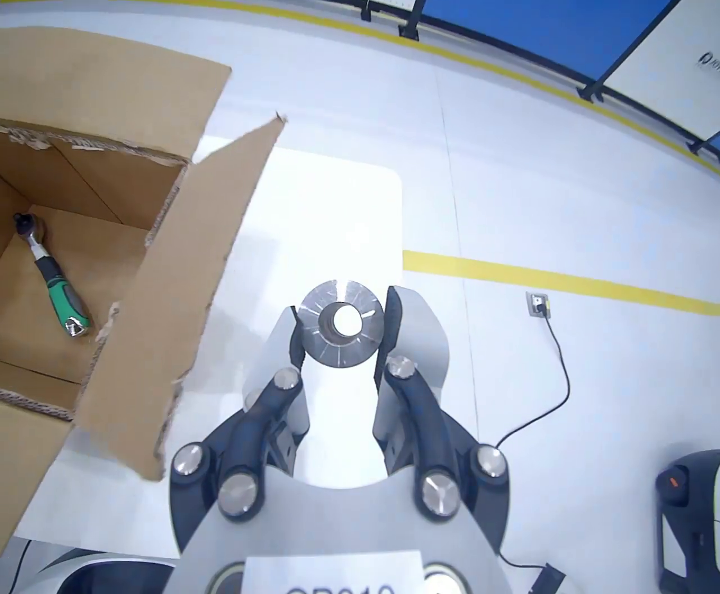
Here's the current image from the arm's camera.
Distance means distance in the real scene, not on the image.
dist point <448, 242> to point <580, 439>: 0.97 m.
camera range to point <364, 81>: 1.49 m.
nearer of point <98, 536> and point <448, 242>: Point <98, 536>.
